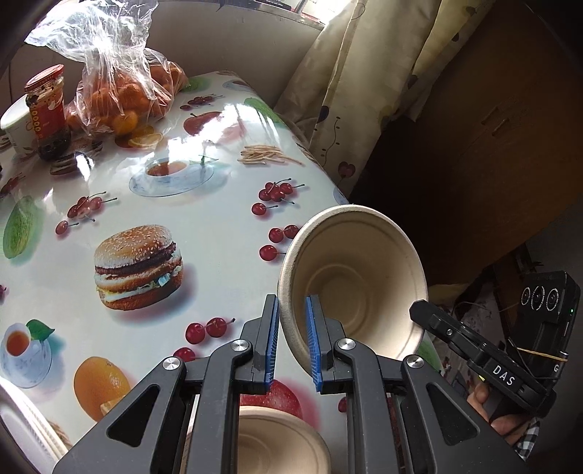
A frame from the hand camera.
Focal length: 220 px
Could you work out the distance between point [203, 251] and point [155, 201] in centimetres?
Close to 8.4 centimetres.
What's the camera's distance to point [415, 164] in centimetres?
It's roughly 74.5 centimetres from the lens.
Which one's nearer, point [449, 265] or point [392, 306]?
It's point [392, 306].
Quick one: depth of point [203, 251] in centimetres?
Point [203, 251] sits about 21.3 centimetres away.
